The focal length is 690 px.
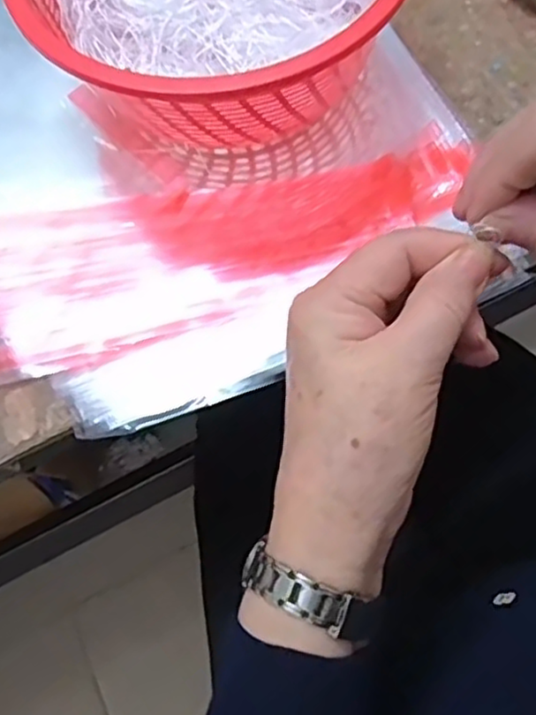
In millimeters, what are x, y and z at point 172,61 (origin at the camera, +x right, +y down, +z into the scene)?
(-47, -147, 337)

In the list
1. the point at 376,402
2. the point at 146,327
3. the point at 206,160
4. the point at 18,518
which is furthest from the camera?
the point at 18,518

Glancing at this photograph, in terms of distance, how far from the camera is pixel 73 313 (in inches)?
12.59

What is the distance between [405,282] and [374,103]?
15.3 centimetres

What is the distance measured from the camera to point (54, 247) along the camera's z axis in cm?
33.0

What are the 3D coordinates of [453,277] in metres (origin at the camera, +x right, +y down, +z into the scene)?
(0.066, -0.029, 0.241)

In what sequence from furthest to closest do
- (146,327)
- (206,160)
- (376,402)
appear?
1. (206,160)
2. (146,327)
3. (376,402)

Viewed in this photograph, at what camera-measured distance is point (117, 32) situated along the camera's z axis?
0.344m

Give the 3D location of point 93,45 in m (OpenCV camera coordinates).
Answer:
(-0.086, -0.154, 0.338)

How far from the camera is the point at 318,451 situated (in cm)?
22.6

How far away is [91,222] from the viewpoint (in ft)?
1.106

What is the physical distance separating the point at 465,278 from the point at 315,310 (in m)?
0.055

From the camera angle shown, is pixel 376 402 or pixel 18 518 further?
pixel 18 518

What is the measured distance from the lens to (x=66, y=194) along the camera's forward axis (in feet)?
1.191

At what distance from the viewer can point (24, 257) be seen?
328 mm

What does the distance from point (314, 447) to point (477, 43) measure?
272mm

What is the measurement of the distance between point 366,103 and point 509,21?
0.336 ft

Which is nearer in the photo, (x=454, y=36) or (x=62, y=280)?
(x=62, y=280)

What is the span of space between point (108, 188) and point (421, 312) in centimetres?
20.6

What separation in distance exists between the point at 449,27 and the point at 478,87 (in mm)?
46

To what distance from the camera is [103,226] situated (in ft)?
1.102

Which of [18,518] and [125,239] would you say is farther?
[18,518]

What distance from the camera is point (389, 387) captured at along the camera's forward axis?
0.739 feet
